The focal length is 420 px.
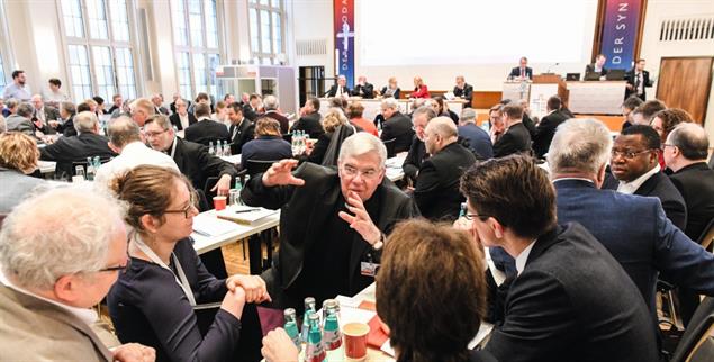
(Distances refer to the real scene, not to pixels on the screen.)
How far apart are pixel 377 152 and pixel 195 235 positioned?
1274 millimetres

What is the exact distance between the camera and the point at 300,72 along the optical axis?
17.0 m

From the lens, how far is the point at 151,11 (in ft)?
39.1

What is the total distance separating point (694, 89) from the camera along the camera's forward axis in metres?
11.0

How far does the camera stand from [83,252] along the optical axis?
1049 mm

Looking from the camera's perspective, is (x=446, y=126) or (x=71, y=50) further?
(x=71, y=50)

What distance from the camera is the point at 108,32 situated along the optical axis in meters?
11.5

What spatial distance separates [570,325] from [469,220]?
812 mm

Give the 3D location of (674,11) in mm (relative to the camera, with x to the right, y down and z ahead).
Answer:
(8190, -4371, 10852)

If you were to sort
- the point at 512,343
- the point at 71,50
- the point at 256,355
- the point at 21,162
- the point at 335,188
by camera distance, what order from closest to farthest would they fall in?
the point at 512,343 < the point at 256,355 < the point at 335,188 < the point at 21,162 < the point at 71,50

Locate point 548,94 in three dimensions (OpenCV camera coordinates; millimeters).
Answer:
(4234, -1905, 9305)

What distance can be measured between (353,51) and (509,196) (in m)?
14.4

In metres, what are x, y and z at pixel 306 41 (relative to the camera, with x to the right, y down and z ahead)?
(-1.99, -5.52, 16.56)

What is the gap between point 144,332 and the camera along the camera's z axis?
141 centimetres

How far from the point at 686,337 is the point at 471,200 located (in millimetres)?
903

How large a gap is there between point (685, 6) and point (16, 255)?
46.4ft

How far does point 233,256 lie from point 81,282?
11.6 feet

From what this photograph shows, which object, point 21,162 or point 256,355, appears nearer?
point 256,355

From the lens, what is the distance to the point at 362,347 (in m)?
1.46

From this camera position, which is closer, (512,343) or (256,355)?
(512,343)

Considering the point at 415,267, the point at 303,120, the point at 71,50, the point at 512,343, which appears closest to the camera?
the point at 415,267

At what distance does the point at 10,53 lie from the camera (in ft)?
30.8

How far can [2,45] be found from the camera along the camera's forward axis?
9359mm
